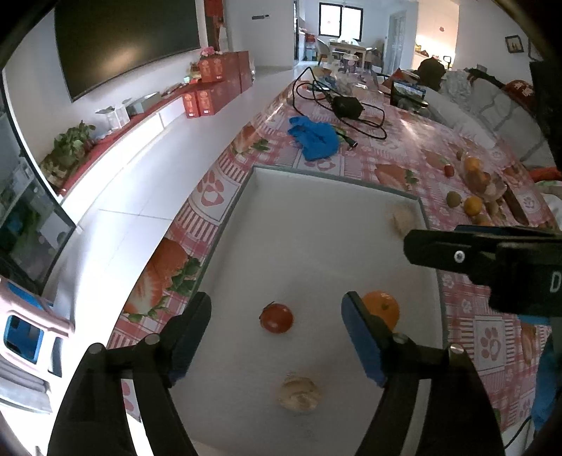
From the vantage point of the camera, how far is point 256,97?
6.753ft

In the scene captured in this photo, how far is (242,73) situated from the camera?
206.2 cm

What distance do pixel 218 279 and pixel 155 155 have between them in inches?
62.01

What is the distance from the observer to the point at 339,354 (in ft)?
0.488

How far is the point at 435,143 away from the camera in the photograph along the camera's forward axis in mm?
386

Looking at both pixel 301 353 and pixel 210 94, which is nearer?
pixel 301 353

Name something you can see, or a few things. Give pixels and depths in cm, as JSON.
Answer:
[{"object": "flat white tray", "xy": [316, 225], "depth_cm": 22.8}]

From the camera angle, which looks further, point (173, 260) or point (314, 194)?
point (314, 194)

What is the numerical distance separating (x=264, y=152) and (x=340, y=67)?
1069 mm

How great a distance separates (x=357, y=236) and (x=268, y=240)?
0.093 meters

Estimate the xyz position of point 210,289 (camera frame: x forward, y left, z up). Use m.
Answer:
(0.176, 0.056, -0.043)

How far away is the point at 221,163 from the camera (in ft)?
0.839

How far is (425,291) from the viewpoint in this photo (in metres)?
0.171

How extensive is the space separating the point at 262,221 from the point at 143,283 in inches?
5.39

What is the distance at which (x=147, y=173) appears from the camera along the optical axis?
1.208 meters

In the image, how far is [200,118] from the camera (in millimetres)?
1713

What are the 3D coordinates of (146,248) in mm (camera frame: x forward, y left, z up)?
(868, 591, -41)

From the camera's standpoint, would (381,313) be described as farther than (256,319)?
No
